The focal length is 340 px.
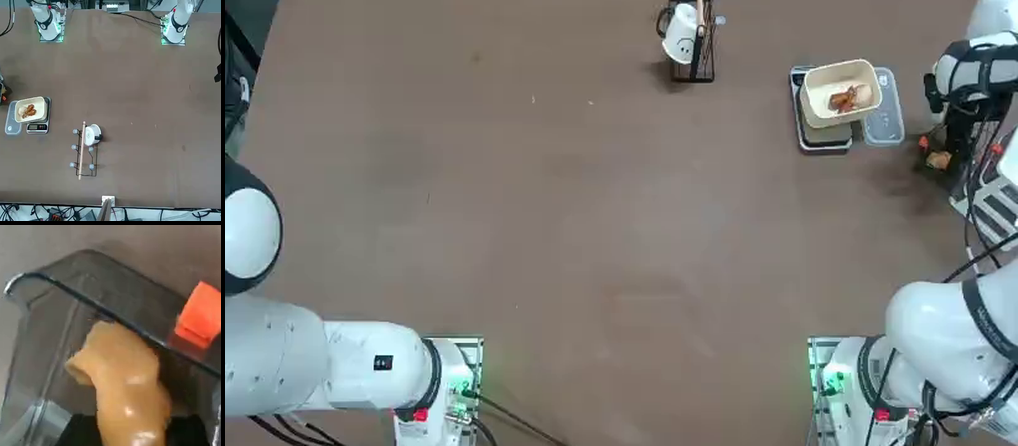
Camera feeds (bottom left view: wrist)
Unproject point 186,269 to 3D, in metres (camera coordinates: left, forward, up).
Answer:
(-0.032, 0.138, 0.028)

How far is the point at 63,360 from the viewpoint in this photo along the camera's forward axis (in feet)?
0.646

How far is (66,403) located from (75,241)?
10.2 centimetres

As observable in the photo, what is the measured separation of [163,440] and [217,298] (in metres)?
0.057

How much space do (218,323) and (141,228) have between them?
2.15 inches

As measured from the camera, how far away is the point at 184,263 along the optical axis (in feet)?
0.449

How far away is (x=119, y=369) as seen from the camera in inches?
5.07

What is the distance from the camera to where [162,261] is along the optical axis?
0.463 ft

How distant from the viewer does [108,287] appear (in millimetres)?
139

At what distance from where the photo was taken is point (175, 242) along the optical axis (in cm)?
13.5

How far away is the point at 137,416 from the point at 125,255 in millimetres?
69

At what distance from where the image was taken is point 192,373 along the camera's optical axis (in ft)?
0.524

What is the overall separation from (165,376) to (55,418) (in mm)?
80

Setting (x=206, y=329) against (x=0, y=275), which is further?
(x=0, y=275)

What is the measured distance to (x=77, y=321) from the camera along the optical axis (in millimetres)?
178

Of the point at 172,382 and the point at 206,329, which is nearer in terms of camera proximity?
the point at 206,329

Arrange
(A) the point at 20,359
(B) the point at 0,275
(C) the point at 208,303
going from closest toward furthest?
1. (C) the point at 208,303
2. (B) the point at 0,275
3. (A) the point at 20,359

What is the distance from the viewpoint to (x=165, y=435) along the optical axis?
0.419 ft

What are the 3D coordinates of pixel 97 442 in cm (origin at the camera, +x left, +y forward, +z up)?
(0.4, 12.7, -3.9)

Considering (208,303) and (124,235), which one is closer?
(208,303)

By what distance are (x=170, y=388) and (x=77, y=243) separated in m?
0.084

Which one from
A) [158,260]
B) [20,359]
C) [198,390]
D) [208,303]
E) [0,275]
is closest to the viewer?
[208,303]

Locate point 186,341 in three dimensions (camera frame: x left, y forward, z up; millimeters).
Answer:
(-27, 118, -2)
